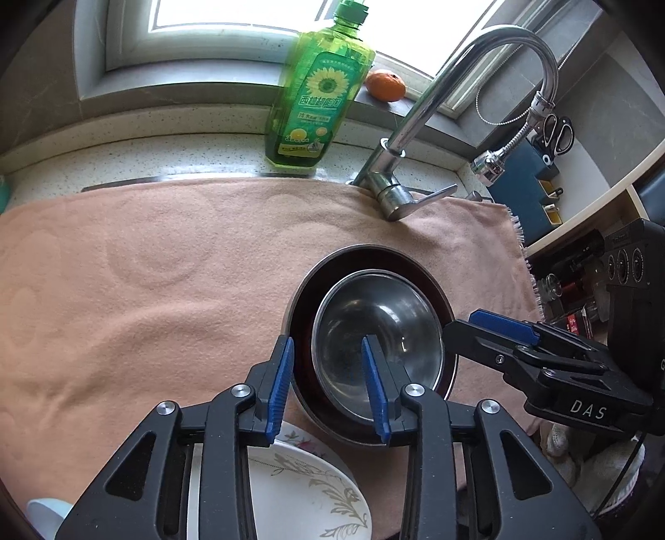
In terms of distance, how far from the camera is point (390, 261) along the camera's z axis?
0.627ft

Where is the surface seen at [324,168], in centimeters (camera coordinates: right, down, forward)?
(-0.6, -16.2, 36.4)

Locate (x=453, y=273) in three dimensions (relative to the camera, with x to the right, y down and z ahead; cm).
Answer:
(17.2, -0.3, 32.3)

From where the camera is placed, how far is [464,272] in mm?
333

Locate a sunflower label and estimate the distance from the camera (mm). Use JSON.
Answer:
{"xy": [318, 87], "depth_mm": 226}

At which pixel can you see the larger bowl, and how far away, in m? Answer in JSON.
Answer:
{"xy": [301, 332], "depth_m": 0.147}

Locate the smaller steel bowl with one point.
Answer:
(376, 332)

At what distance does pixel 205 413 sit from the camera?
0.224 ft

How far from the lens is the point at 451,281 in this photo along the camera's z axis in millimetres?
315

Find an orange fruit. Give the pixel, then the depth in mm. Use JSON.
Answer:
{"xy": [385, 85], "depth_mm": 341}

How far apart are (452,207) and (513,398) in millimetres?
332

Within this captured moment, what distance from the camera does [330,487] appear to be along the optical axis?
0.443 feet

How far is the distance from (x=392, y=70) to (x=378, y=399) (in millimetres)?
601

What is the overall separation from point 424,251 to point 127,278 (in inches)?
13.19

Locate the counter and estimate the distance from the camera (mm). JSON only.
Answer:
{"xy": [166, 154], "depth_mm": 275}

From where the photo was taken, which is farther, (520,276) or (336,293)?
(520,276)

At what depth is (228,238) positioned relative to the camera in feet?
0.74

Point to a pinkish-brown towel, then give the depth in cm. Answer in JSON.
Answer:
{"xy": [146, 270], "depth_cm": 18.3}

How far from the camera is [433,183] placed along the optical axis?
0.47 m

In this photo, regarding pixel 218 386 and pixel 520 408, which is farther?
pixel 520 408

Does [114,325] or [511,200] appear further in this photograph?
[511,200]

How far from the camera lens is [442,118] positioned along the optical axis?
476 mm

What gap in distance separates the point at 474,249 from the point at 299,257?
0.963ft
